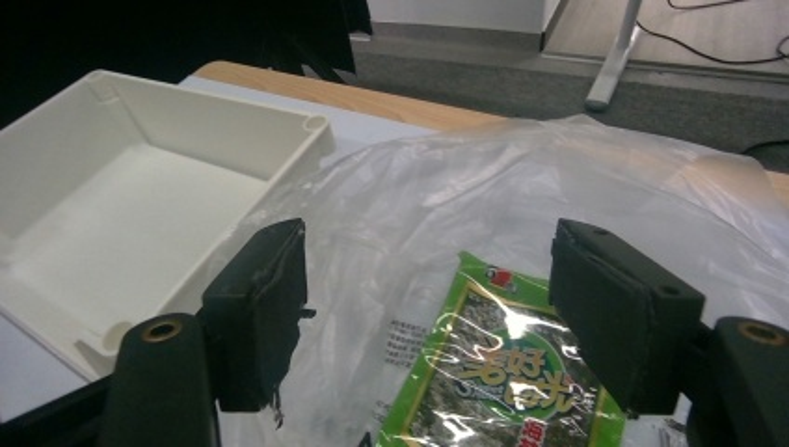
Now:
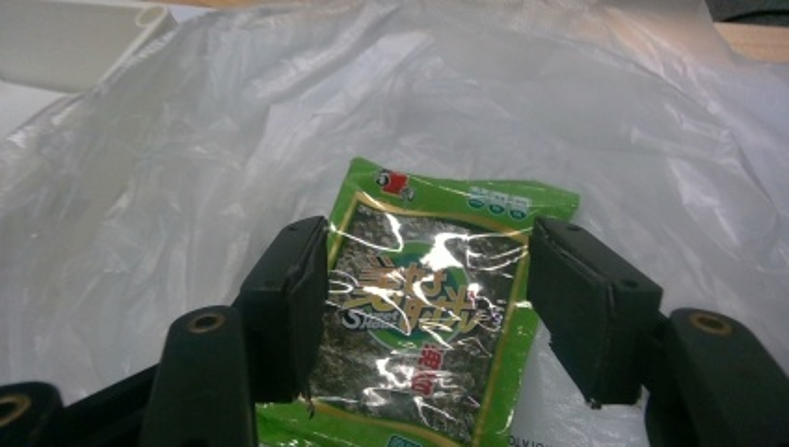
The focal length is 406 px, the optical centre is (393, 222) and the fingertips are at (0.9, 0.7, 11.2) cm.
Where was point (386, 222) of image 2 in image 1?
[491, 309]
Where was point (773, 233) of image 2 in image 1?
out of view
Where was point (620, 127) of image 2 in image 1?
[699, 260]
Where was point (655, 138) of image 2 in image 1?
[730, 273]
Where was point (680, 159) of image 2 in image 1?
[752, 292]
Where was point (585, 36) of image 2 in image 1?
[671, 187]
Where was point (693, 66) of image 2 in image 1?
[757, 219]
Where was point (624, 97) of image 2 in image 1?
[703, 237]
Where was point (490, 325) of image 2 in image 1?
[584, 408]
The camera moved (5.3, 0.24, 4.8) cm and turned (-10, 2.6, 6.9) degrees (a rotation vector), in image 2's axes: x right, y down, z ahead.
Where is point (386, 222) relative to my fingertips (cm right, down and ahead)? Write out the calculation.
In image 1: (491, 309)
Lens distortion: small
Without the rotation = (491, 309) rotated by (10, -2.6, -6.9) degrees = (475, 226)
Disparity in x = 475 - 386 = 89 px
Pixels from centre = 475 - 393 = 82 px
Depth = (focal length * move right - pixels from centre * move ahead) / disparity = (406 * 5.3 - 82 * 4.8) / 89 = (2151.8 - 393.6) / 89 = 1758.2 / 89 = 19.8 cm
Right of the camera = (x - centre x) * depth / focal length = (386 - 393) * 19.8 / 406 = -0.3 cm
Down from the camera = (y - centre y) * depth / focal length = (222 - 222) * 19.8 / 406 = 0.0 cm
From the fingertips = (right, down, depth) - fingertips = (-0.3, 0.0, 19.8) - (0.9, 0.7, 11.2) = (-1.2, -0.7, 8.6) cm
If I closed now, would that point be between the fingertips? no
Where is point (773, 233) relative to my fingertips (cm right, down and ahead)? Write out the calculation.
In image 1: out of view, so can't triangulate
Estimated depth: about 13.4 cm
Right of the camera = (x - centre x) * depth / focal length = (773 - 393) * 13.4 / 406 = 12.5 cm
Down from the camera = (y - centre y) * depth / focal length = (233 - 222) * 13.4 / 406 = 0.4 cm
From the fingertips = (right, down, depth) - fingertips = (12.5, 0.4, 13.4) - (0.9, 0.7, 11.2) = (11.6, -0.3, 2.2) cm
If I closed now, would that point be between the fingertips? no
